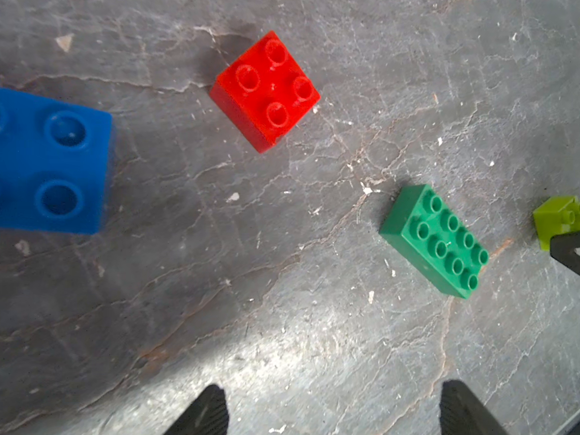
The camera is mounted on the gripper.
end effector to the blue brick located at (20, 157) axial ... 0.6 inches
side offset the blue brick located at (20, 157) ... left 3.0 inches
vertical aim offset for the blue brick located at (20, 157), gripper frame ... up 2.6 inches
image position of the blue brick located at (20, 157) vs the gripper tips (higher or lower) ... higher
